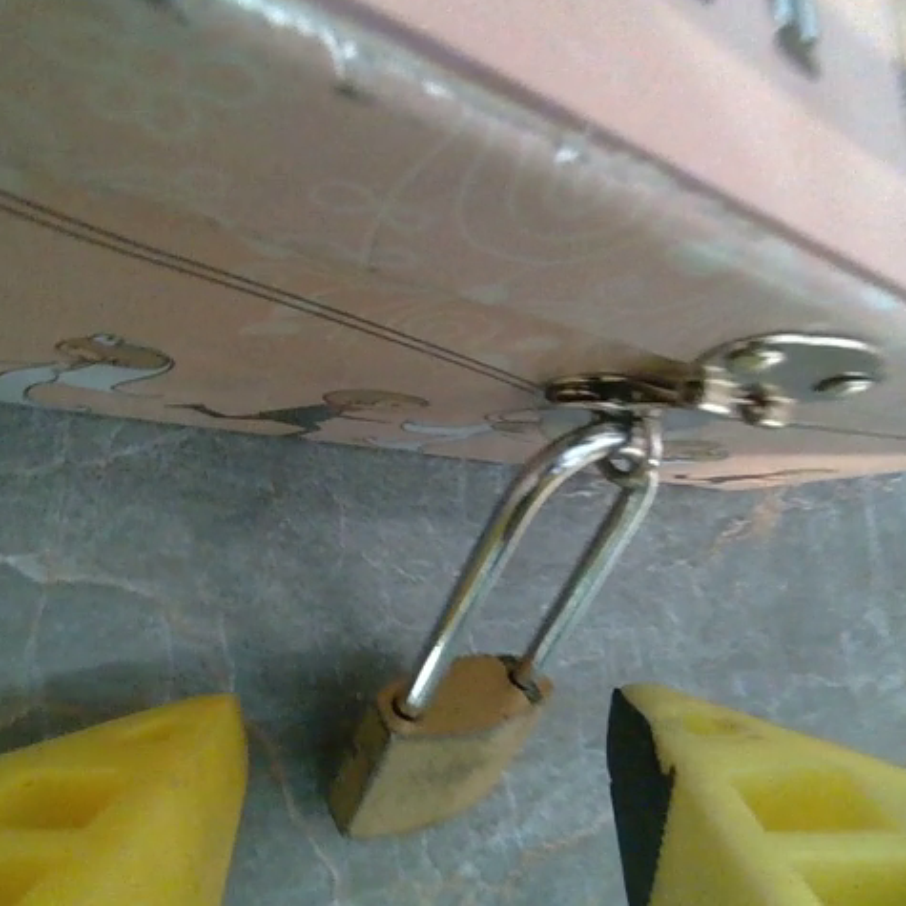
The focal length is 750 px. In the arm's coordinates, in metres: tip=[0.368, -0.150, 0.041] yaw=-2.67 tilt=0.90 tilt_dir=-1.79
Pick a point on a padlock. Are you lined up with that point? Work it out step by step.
Padlock: pixel (441, 741)
Spot straight below the gripper: (383, 719)
Offset right in the image ≈ 0.008 m
Offset up in the image ≈ -0.003 m
Image right, in the arm's axes = (cos(yaw), sin(yaw)) = (cos(-2.67), sin(-2.67)) = (-0.891, -0.454)
Image up, in the arm's axes = (-sin(yaw), cos(yaw)) = (0.454, -0.891)
Move = offset right × image right + offset up × image up = 0.008 × (-0.891, -0.454) + (-0.003) × (0.454, -0.891) = (-0.008, -0.001) m
Target = tip + move = (0.368, -0.150) + (-0.008, -0.001) = (0.360, -0.151) m
Distance to move = √((-0.008)² + (-0.001)²) = 0.008 m
Lined up (within 0.02 m)? 0.008 < 0.02, so yes
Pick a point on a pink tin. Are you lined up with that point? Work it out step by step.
Pink tin: pixel (388, 203)
Spot straight below the gripper: (383, 719)
Offset right in the image ≈ -0.036 m
Offset up in the image ≈ 0.039 m
Image right, in the arm's axes = (cos(yaw), sin(yaw)) = (cos(-2.67), sin(-2.67)) = (-0.891, -0.454)
Image up, in the arm's axes = (-sin(yaw), cos(yaw)) = (0.454, -0.891)
Move = offset right × image right + offset up × image up = -0.036 × (-0.891, -0.454) + 0.039 × (0.454, -0.891) = (0.050, -0.018) m
Target = tip + move = (0.368, -0.150) + (0.050, -0.018) = (0.418, -0.168) m
Distance to move = √(0.050² + (-0.018)²) = 0.053 m
Lined up (within 0.02 m)? 0.053 ≥ 0.02, so no
